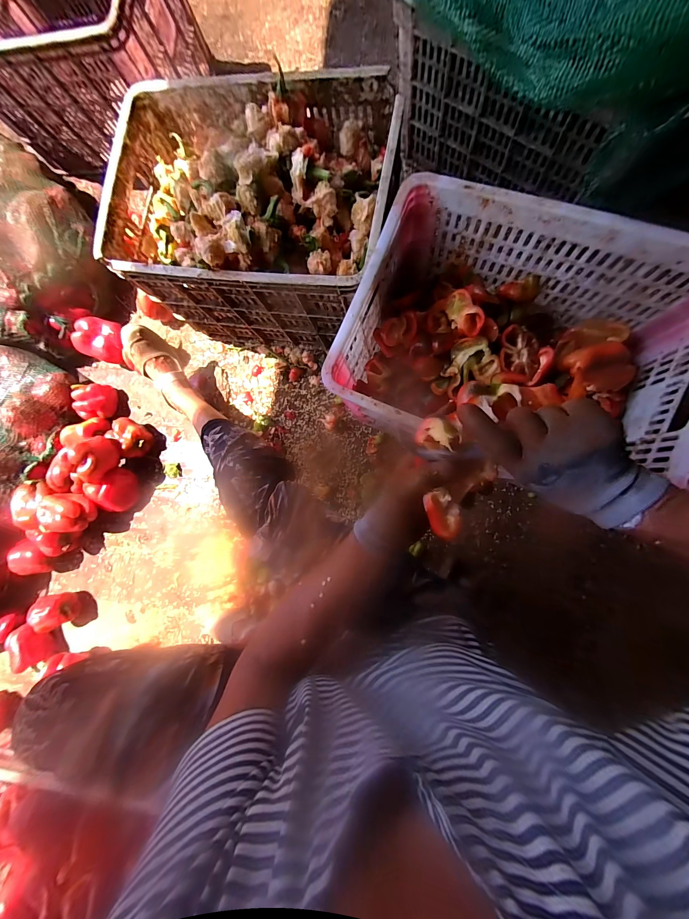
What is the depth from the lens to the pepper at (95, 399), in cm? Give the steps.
Opposite edges: (71, 401), (119, 401)
Real size across the view ≈ 13.0 cm
Apparent size = 119 − 71 = 48 px
Focal length ≈ 310 px
Depth = focal length × real size / apparent size = 310 × 13.0 / 48 = 84.0 cm
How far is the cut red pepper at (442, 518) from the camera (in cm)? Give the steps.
Opposite edges: (436, 489), (452, 541)
Real size across the view ≈ 5.3 cm
Apparent size = √((452 − 436)² + (541 − 489)²) = 54 px
Depth = focal length × real size / apparent size = 310 × 5.3 / 54 = 30.4 cm
